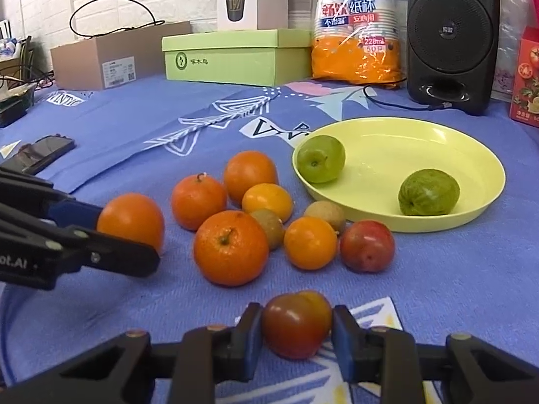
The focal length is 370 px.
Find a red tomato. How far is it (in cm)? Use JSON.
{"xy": [367, 245], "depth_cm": 20.7}
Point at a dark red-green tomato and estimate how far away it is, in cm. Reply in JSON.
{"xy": [297, 324], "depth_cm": 13.2}
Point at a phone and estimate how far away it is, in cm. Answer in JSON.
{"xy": [44, 149], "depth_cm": 42.1}
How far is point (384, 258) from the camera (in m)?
0.207
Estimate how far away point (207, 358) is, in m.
0.080
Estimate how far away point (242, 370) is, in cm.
9.3
